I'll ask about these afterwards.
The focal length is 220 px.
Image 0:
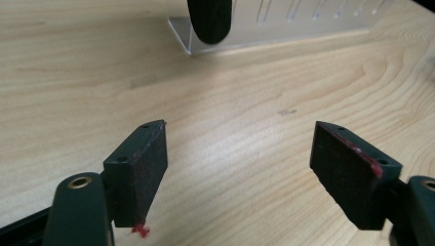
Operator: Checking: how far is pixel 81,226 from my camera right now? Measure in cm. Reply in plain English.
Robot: Approximately 5.0 centimeters.
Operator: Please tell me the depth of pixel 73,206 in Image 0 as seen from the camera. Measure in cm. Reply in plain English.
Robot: 5.7 centimeters.
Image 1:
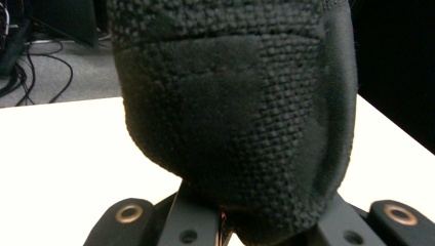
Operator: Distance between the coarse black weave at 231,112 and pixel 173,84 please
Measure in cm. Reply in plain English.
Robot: That's roughly 1.5 centimeters.
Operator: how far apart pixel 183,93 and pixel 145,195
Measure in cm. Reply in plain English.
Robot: Roughly 33.7 centimeters in a straight line.
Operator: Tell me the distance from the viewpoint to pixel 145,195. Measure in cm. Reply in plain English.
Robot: Estimated at 34.9 centimeters.
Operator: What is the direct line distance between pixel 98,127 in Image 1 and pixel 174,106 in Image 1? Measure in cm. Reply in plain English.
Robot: roughly 39.0 centimeters
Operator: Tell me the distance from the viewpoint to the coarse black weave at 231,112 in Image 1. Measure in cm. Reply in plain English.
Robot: 5.3 centimeters, roughly.
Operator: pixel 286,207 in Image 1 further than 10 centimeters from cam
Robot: Nope
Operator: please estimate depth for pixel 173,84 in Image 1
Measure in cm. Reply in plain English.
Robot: Looks like 5.1 centimeters.
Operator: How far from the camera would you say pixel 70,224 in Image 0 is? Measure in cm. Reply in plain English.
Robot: Depth: 5.1 centimeters.
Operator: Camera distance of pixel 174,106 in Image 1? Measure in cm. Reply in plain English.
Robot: The camera is 5.3 centimeters from pixel 174,106 in Image 1.
